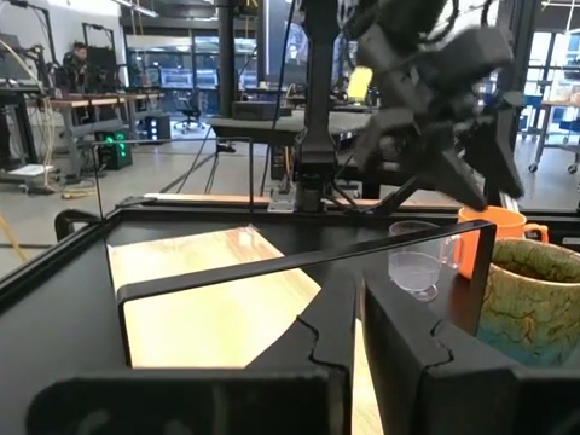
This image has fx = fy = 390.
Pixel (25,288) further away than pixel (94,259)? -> no
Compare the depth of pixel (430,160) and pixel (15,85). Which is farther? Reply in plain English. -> Pixel (15,85) is the more distant one.
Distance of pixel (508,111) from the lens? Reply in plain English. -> I'd say 339 millimeters.
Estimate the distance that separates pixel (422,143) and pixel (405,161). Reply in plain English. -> 27 millimeters
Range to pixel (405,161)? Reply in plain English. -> Pixel (405,161) sits about 329 millimeters away.
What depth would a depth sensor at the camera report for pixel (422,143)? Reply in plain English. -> It's 306 millimeters away.
